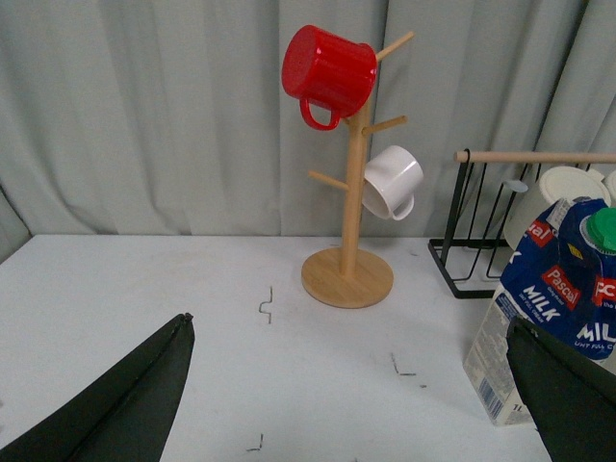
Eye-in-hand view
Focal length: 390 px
forward distance from the gripper tips along the approach axis to the milk seen at [553, 308] (centimeters) = 15.6
the milk seen at [553, 308] lateral position vs fingertips (centimeters) = right: 18.7
